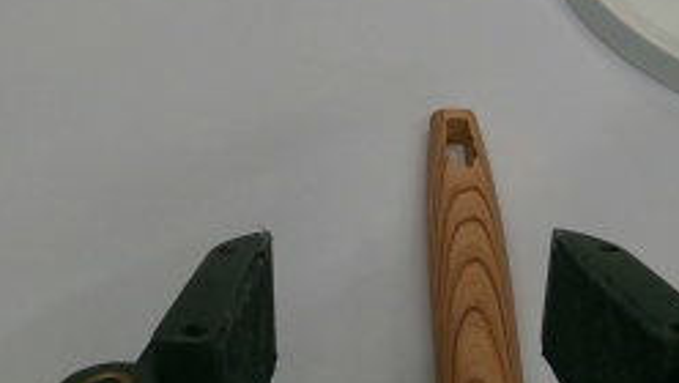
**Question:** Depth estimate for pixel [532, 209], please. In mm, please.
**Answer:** About 184mm.

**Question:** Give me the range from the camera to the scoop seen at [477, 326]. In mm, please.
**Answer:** About 145mm.

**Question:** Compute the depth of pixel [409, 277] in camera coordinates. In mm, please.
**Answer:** About 172mm.

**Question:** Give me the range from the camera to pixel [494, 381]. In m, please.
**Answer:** About 0.136m.

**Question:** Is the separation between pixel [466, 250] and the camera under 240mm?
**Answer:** Yes.

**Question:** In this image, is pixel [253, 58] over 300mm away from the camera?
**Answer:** No.

